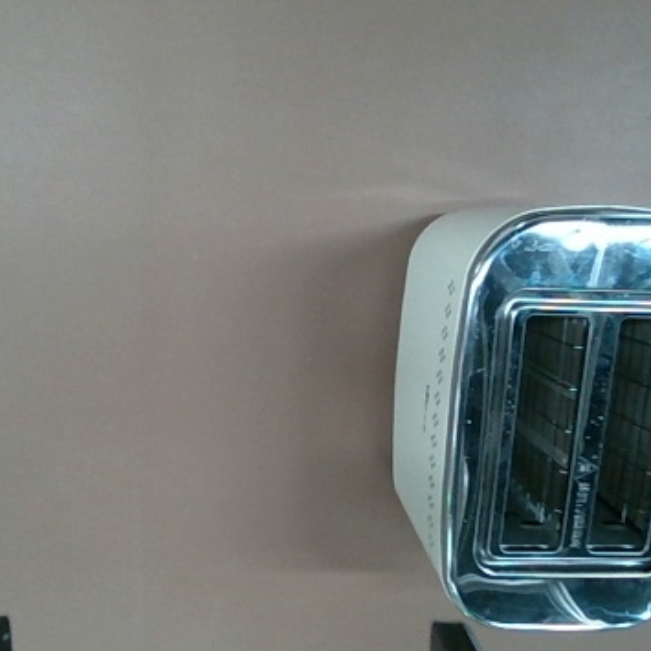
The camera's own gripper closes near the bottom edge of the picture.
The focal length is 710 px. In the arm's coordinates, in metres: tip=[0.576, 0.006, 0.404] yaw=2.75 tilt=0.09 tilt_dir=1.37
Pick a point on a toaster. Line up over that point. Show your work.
Toaster: at (565, 349)
Spot straight below the gripper: (246, 350)
Error right in the image ≈ 0.180 m
Error up in the image ≈ 0.026 m
Image right, in the arm's axes = (cos(yaw), sin(yaw)) = (cos(2.75), sin(2.75)) = (-0.924, 0.382)
Image up, in the arm's axes = (-sin(yaw), cos(yaw)) = (-0.382, -0.924)
Move = error right × image right + error up × image up = 0.180 × (-0.924, 0.382) + 0.026 × (-0.382, -0.924) = (-0.176, 0.045) m
Goal = tip + move = (0.576, 0.006) + (-0.176, 0.045) = (0.400, 0.051) m
Distance to move = √((-0.176)² + 0.045²) = 0.182 m
Already lined up (within 0.02 m)? 0.182 ≥ 0.02, so no
